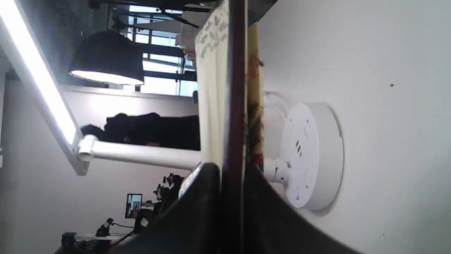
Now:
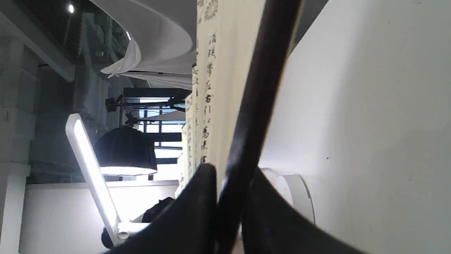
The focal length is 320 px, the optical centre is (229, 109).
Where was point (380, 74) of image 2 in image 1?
out of view
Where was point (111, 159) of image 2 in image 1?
[95, 65]
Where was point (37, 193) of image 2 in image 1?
[18, 92]
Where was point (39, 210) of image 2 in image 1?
[20, 108]
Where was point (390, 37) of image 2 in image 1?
out of view
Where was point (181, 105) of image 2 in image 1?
[174, 13]
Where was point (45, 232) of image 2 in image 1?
[27, 130]
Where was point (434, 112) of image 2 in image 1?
out of view
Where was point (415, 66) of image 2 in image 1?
out of view
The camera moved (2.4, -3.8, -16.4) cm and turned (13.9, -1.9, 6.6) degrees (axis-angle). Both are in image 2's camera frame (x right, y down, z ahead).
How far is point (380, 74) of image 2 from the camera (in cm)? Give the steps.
Match in image 1: out of view, so can't triangulate
Depth by eye ≈ 33.2 cm
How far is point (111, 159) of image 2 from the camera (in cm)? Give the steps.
Match in image 1: (95, 65)
Lens distortion: small
Corrected for the turn = (95, 65) rotated by (-13.9, 1.9, -6.6) degrees = (107, 158)
Parallax in x = 107 - 111 = -4 px, too small to triangulate
Depth by eye ≈ 351.9 cm
